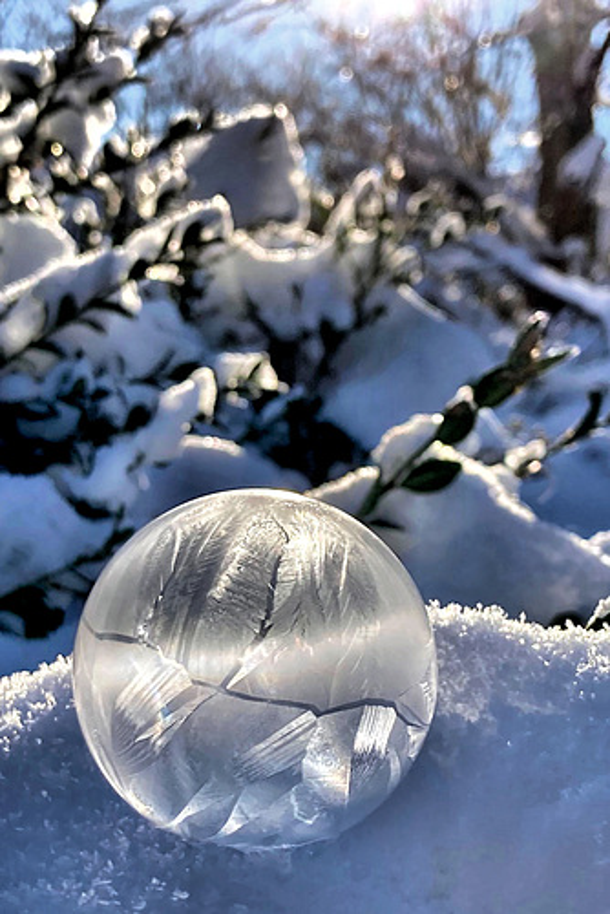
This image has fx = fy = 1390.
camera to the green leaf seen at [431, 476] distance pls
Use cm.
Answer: Roughly 43 cm
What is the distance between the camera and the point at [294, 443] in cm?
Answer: Roughly 62 cm
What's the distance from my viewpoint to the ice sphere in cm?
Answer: Roughly 30 cm
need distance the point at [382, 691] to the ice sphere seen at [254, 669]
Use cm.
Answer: Roughly 3 cm
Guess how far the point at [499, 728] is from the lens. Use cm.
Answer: Roughly 34 cm
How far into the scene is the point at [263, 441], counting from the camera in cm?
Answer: Roughly 61 cm
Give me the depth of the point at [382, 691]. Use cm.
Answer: Roughly 31 cm
